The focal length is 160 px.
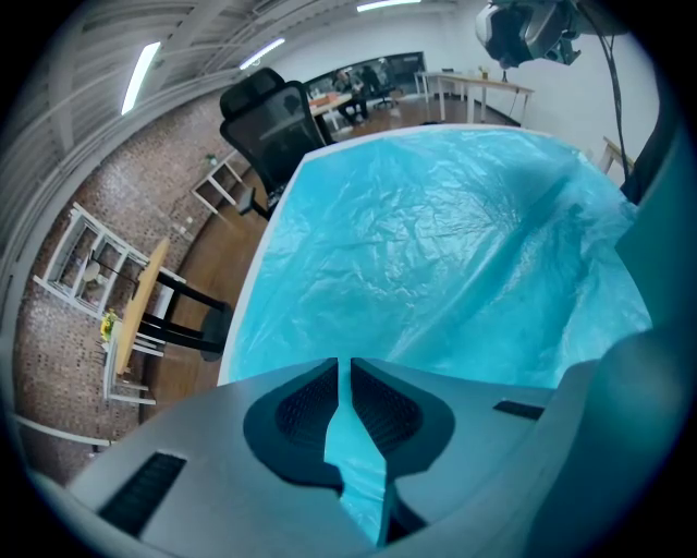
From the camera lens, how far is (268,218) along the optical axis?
0.863m

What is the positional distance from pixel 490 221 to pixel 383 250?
0.108m

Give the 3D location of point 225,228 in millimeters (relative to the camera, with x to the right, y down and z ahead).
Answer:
(-1854, -725, 2201)

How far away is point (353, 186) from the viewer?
0.596ft

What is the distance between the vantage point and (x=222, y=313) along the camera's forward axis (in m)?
1.301

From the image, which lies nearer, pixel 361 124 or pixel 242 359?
pixel 242 359

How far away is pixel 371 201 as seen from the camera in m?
0.160

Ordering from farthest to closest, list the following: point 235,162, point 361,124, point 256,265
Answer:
point 235,162 → point 361,124 → point 256,265

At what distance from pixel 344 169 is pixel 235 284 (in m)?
1.655

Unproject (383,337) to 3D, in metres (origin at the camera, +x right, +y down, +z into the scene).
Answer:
(0.028, 0.045, 0.113)

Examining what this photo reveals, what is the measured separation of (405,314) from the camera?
115mm

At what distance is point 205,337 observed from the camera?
1.236 m

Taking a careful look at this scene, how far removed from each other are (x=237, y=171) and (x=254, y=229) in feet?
9.582

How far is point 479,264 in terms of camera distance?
11.1 centimetres

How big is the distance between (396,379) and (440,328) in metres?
0.059

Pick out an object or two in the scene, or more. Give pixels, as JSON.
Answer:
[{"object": "blue film", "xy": [352, 436]}]

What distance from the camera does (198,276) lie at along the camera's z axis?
1.849m

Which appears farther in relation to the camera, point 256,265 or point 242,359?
point 256,265
